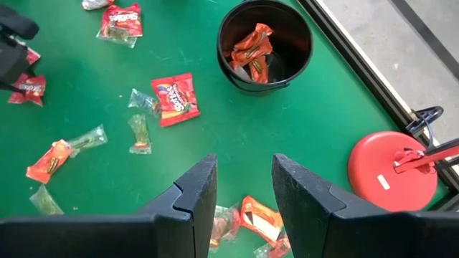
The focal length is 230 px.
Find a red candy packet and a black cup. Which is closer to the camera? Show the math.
Red candy packet: at (173, 88), depth: about 45.0 cm
Black cup: at (290, 39), depth: about 40.9 cm
Compare the depths: 40.9 < 45.0
Closer to the camera: black cup
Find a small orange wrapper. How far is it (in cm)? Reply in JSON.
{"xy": [40, 172], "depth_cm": 41.5}
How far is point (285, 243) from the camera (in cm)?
40.1
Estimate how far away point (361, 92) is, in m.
0.462
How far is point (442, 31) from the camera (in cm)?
140.7
